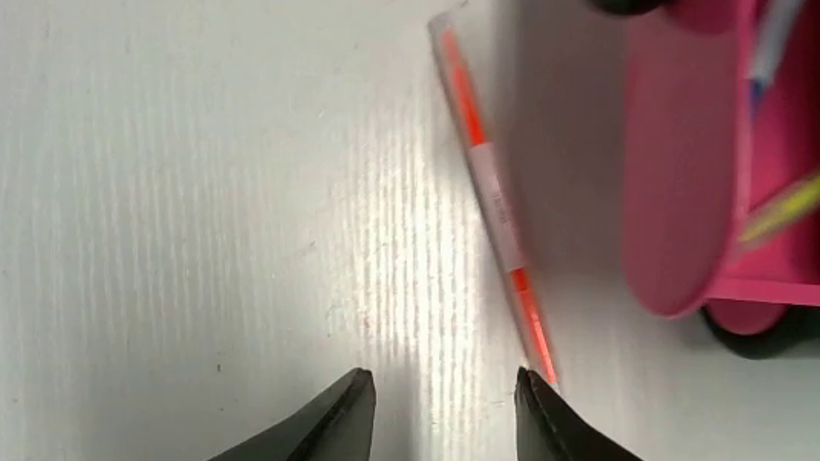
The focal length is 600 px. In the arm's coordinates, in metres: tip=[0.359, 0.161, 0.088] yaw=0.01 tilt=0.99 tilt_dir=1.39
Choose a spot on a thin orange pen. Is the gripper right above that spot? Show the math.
Thin orange pen: pixel (465, 111)
Where the gripper would land: (395, 377)
Error right in the picture ≈ 0.024 m
Error up in the picture ≈ 0.100 m
Picture right, in the arm's axes = (cos(yaw), sin(yaw)) = (cos(0.01), sin(0.01)) = (1.000, 0.010)
Picture up, in the arm's axes = (-sin(yaw), cos(yaw)) = (-0.010, 1.000)
Move = error right * picture right + error up * picture up = 0.024 * (1.000, 0.010) + 0.100 * (-0.010, 1.000) = (0.023, 0.100) m
Target = tip + move = (0.359, 0.161) + (0.023, 0.100) = (0.382, 0.261) m
Distance to move = sqrt(0.023^2 + 0.100^2) = 0.103 m
Lined up (within 0.02 m)? 0.103 >= 0.02, so no
